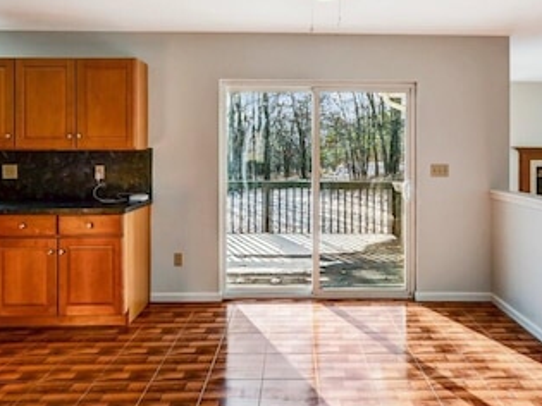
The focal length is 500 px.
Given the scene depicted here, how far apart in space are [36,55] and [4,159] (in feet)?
3.02

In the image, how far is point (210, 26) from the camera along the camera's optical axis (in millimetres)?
4029

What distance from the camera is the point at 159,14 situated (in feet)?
12.1

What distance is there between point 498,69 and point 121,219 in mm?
3367

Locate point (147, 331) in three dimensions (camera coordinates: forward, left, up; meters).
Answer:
(3.79, 0.89, -0.91)

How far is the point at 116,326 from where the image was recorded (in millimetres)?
3893

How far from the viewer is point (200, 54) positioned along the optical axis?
4.26 m

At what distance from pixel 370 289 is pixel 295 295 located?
2.23 ft

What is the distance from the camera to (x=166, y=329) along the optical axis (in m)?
3.82

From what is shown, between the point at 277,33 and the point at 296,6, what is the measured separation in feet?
2.60

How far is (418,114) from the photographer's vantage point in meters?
4.25

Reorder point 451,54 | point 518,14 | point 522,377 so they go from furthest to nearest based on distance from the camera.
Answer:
point 451,54 → point 518,14 → point 522,377

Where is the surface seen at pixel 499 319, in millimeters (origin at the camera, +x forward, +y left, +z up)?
(3887, -1780, -886)

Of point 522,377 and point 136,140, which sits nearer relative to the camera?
point 522,377

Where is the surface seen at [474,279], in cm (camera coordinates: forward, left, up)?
(435, -178, -65)

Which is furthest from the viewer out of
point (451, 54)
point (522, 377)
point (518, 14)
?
point (451, 54)

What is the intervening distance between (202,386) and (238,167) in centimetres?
204

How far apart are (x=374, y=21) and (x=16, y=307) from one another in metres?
3.42

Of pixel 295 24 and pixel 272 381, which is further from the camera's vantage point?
pixel 295 24

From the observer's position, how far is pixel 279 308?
167 inches

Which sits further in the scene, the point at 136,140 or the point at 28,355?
the point at 136,140

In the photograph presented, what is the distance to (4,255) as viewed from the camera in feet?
12.4

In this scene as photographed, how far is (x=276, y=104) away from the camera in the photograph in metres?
4.39
